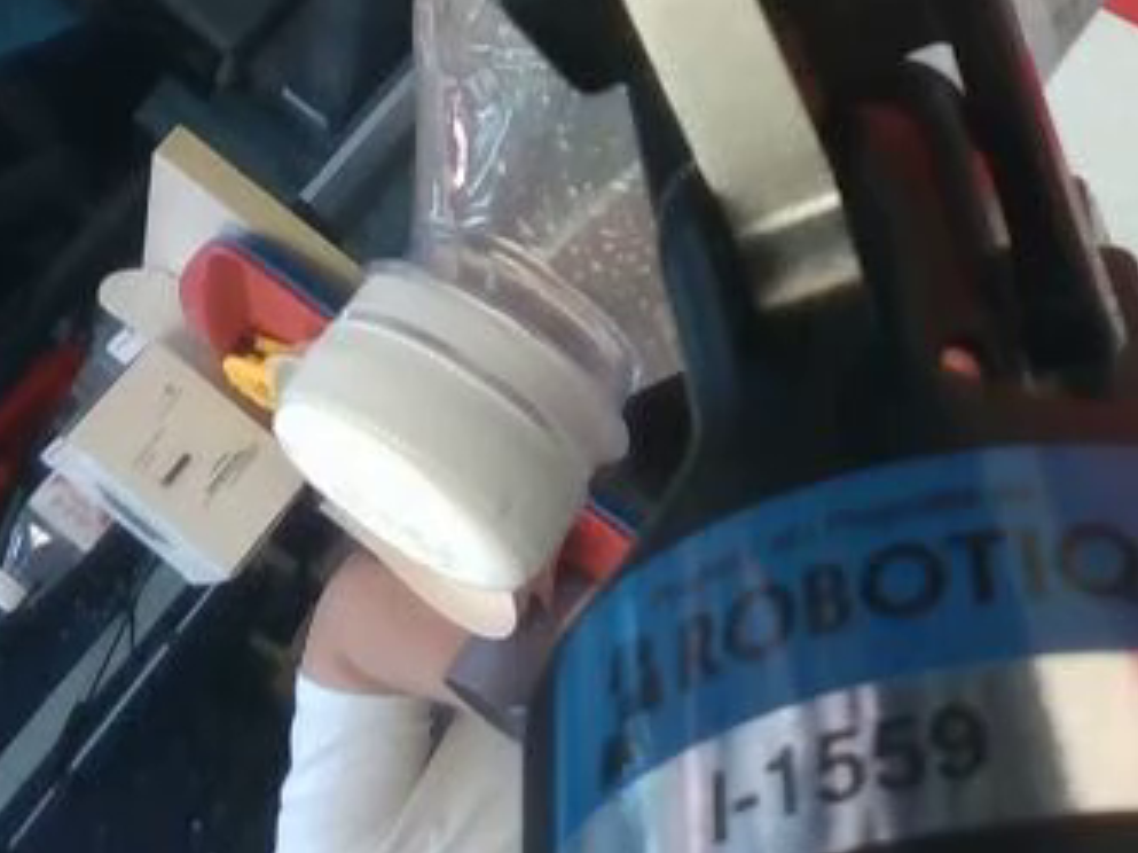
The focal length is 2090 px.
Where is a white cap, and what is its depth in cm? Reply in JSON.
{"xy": [452, 431], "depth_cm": 31.1}
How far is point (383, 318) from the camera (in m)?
0.32
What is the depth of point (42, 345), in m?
2.81
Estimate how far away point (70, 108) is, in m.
2.82
